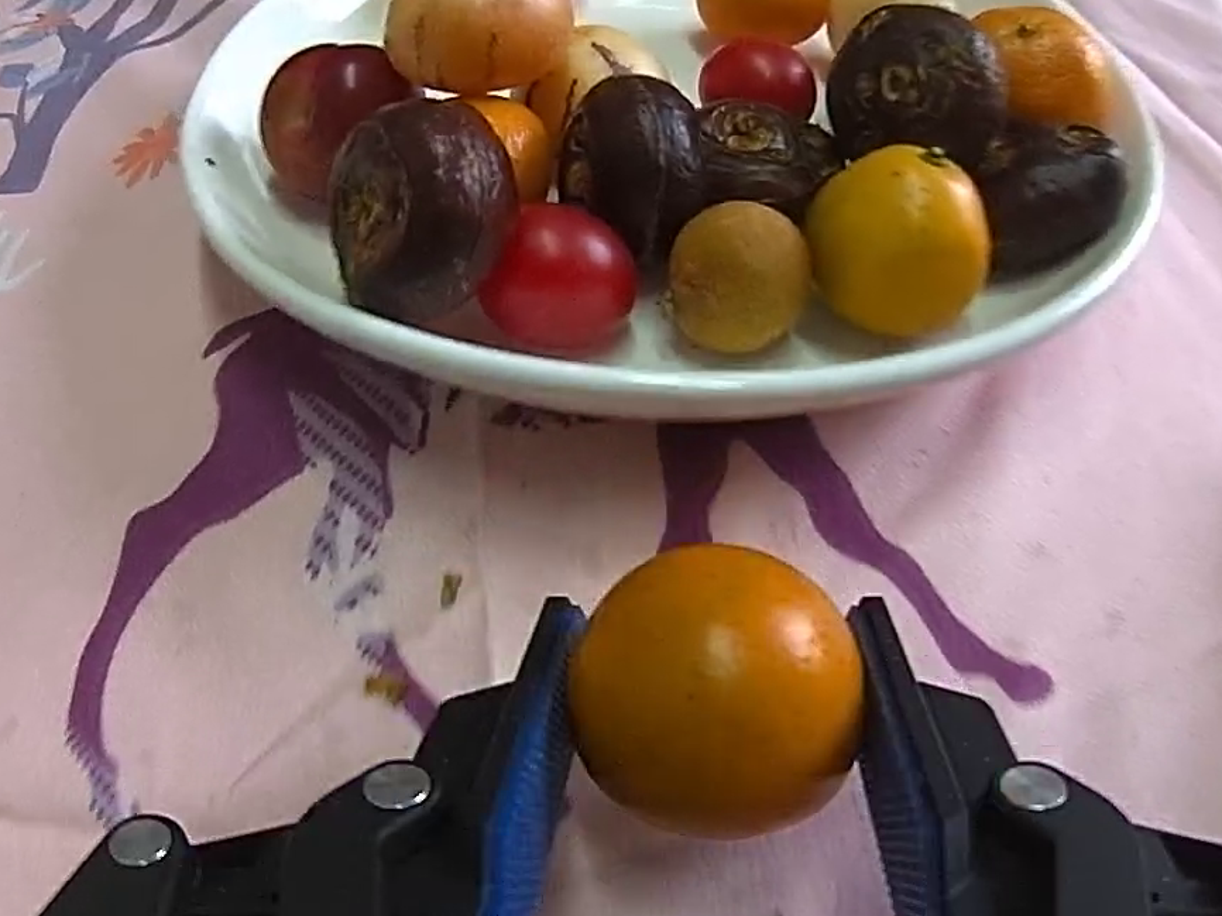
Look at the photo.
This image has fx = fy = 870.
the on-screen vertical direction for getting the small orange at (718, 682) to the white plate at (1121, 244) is up
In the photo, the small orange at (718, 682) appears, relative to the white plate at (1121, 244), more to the left.
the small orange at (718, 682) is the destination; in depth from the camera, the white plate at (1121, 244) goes closer
